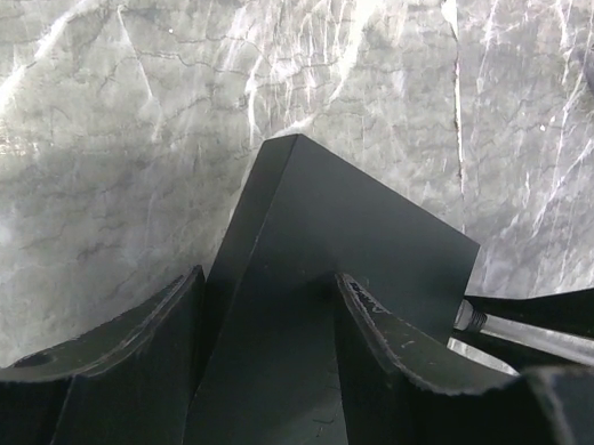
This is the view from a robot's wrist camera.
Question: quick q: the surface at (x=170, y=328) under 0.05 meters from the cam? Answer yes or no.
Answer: no

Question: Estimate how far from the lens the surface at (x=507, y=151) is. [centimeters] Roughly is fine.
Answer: 24 centimeters

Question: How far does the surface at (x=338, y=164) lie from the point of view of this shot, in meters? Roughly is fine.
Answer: 0.16 meters

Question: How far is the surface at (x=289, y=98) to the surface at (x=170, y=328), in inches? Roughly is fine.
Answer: 4 inches

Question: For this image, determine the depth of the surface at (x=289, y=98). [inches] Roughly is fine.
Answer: 7 inches

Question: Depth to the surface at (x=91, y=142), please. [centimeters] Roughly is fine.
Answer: 13 centimeters

